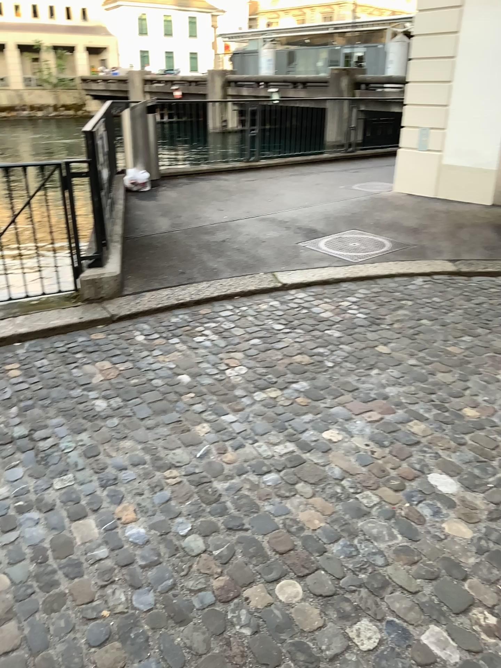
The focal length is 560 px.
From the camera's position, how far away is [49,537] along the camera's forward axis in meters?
2.01

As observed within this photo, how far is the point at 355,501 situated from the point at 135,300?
8.67 feet

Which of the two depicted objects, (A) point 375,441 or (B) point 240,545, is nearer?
(B) point 240,545

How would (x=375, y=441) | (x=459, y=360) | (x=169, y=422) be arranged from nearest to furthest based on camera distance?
(x=375, y=441) < (x=169, y=422) < (x=459, y=360)

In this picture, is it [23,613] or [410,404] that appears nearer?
[23,613]

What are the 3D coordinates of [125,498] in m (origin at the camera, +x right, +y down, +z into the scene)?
(-0.50, 0.66, 2.21)

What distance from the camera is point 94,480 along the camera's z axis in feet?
7.62

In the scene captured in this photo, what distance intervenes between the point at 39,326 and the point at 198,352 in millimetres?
1225

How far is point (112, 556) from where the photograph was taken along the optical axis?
1.92 m

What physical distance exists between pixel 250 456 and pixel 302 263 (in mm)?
2830

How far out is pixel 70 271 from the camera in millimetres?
4441

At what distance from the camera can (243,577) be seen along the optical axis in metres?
1.82

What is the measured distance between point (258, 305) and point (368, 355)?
3.80 ft

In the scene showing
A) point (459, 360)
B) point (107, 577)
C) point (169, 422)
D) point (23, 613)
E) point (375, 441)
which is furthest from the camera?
point (459, 360)

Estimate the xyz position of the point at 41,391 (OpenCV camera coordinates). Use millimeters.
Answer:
(-1153, 326, 3062)

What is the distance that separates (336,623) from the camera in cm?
164

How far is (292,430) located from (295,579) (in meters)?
0.89

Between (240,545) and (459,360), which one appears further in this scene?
(459,360)

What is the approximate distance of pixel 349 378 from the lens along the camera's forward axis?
3.09m

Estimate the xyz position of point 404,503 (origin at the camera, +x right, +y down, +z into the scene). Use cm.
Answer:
(58, 65, 212)

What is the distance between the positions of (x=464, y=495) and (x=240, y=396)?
1221mm

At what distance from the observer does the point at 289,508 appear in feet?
6.95

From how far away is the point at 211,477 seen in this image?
7.58 ft
